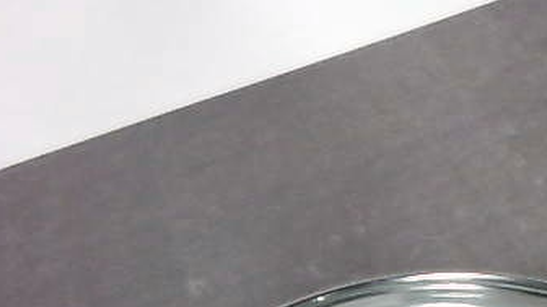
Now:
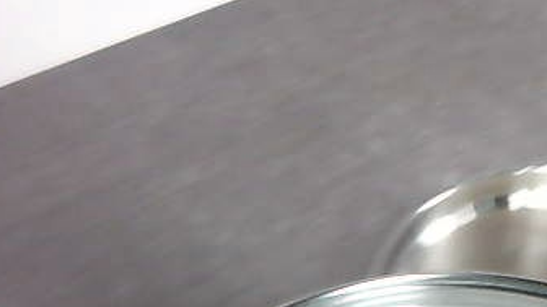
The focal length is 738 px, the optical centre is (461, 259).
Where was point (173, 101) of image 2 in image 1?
[494, 67]
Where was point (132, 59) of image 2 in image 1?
[460, 30]
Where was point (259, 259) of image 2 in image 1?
out of view
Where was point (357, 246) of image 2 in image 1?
out of view
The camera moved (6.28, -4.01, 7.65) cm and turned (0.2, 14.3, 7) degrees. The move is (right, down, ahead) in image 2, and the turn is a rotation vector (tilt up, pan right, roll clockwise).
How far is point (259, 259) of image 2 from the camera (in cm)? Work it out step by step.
Same point in image 1: out of view, so can't triangulate
Depth ≈ 46.3 cm
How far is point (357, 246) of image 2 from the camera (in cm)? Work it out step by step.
Same point in image 1: out of view, so can't triangulate
Depth ≈ 47.5 cm
